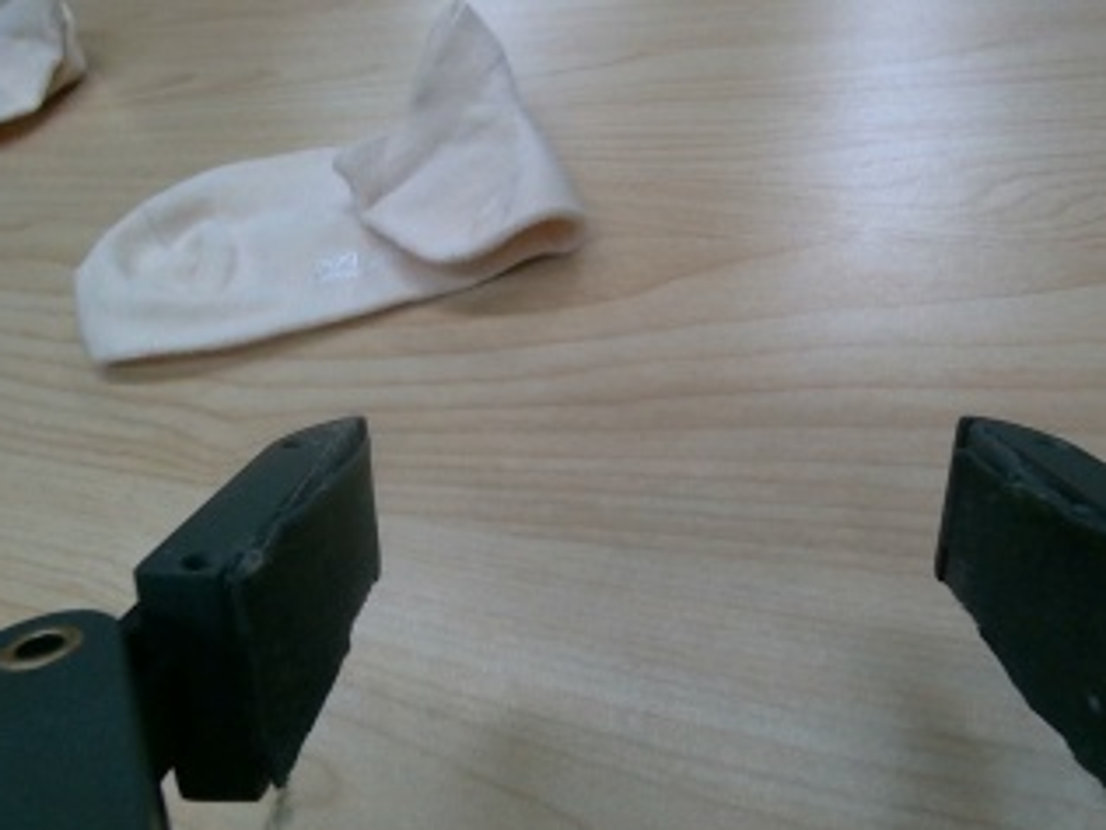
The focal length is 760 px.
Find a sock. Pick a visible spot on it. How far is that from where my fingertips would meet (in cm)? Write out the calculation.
Where the fingertips would meet: at (657, 464), depth ≈ 11.2 cm
Sock: at (295, 239), depth ≈ 21.2 cm
Ahead = object depth - fingertip depth = 21.2 - 11.2 = 10.0 cm
Right of the fingertips ≈ -9.3 cm
Down from the fingertips ≈ -5.7 cm
Distance = √(ahead² + right² + down²) = √(10.0² + (-9.3)² + (-5.7)²) = 14.8 cm
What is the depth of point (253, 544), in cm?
6.6
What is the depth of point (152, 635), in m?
0.06
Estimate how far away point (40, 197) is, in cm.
25.4
